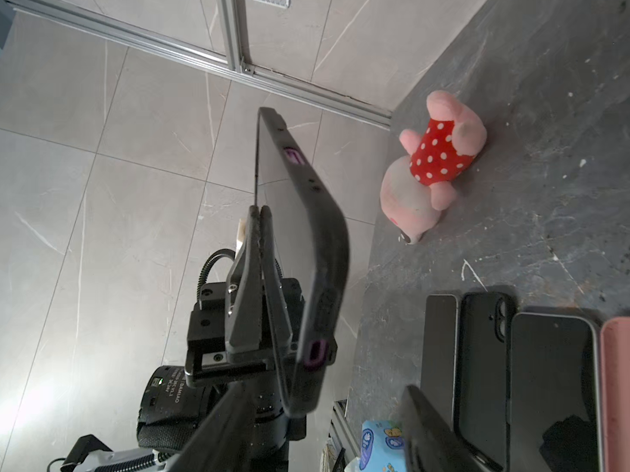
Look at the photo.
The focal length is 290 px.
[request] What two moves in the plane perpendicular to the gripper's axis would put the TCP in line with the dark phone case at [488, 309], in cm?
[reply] Move the gripper 16.8 centimeters to the right and 11.9 centimeters down.
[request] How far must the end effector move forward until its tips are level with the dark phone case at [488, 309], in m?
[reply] About 0.180 meters, forward only.
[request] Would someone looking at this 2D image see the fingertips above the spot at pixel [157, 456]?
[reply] Yes.
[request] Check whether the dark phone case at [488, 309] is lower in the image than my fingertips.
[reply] No.
